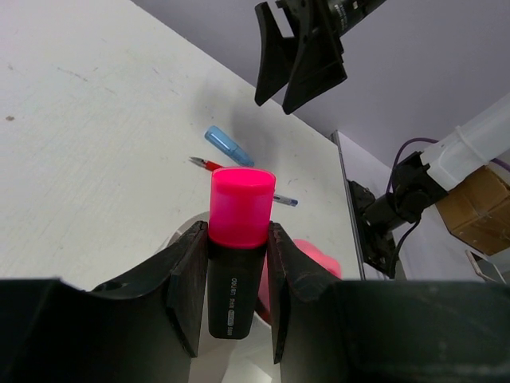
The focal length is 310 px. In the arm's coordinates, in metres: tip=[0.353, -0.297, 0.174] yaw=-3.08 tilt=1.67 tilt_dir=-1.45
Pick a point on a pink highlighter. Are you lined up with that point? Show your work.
Pink highlighter: pixel (241, 191)
Going straight down, the gripper lands at: (237, 229)
Error right in the image: about -0.015 m
Error up in the image: about -0.007 m (measured in the arm's xy plane; from this camera angle, the point appears above the landing spot)
Image right, in the arm's axes = (cos(yaw), sin(yaw)) = (cos(-3.08), sin(-3.08)) = (-0.998, -0.062)
Image up, in the arm's axes = (-sin(yaw), cos(yaw)) = (0.062, -0.998)
Move = error right * image right + error up * image up = -0.015 * (-0.998, -0.062) + (-0.007) * (0.062, -0.998) = (0.015, 0.008) m
New position = tip + move = (0.353, -0.297) + (0.015, 0.008) = (0.368, -0.289) m
Distance to move = sqrt(0.015^2 + 0.008^2) = 0.017 m
Lined up (within 0.02 m)? 0.017 < 0.02, so yes
